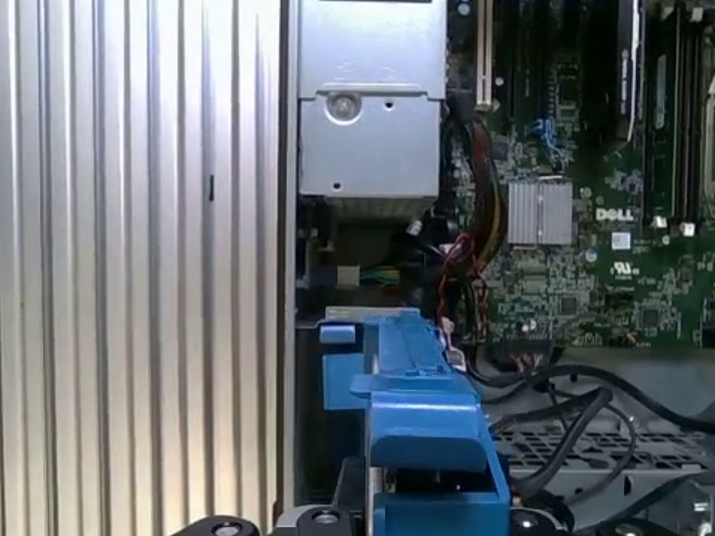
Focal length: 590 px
camera depth of the surface at [397, 24] ... 26.7 centimetres
estimated depth of the surface at [284, 253] ... 26.1 centimetres
nearer the camera, the surface at [341, 61] or the surface at [94, 182] ... the surface at [341, 61]
the surface at [281, 466] distance from viewpoint ... 26.2 centimetres
the surface at [51, 205] camera distance ... 42.7 centimetres
estimated 3D distance, the surface at [51, 205] to the surface at [341, 61] ... 27.1 centimetres
the surface at [527, 102] range from camera ... 41.1 centimetres
